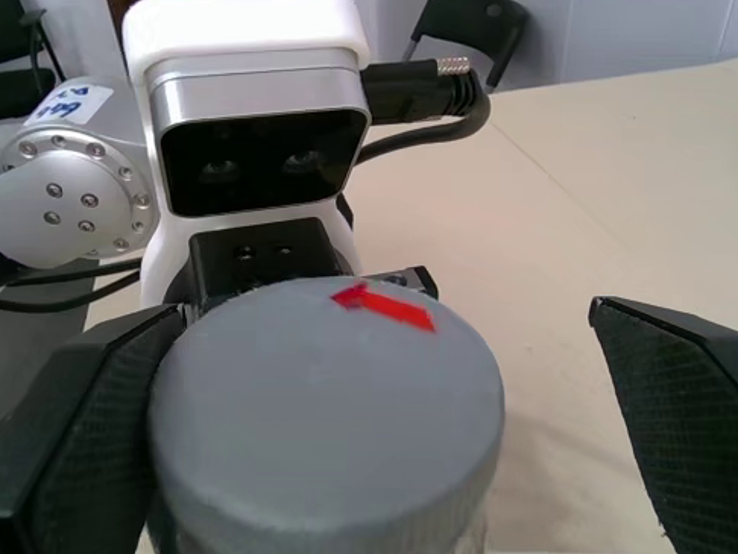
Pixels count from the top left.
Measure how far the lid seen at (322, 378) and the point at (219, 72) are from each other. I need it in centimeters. Around 7.0cm.
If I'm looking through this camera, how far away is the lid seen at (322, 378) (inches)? Around 3.1in.
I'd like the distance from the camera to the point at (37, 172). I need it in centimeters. Around 19.0cm.
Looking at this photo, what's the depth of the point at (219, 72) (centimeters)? Around 11.7cm.
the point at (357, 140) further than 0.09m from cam Yes.
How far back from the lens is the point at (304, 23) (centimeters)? Around 12.3cm.
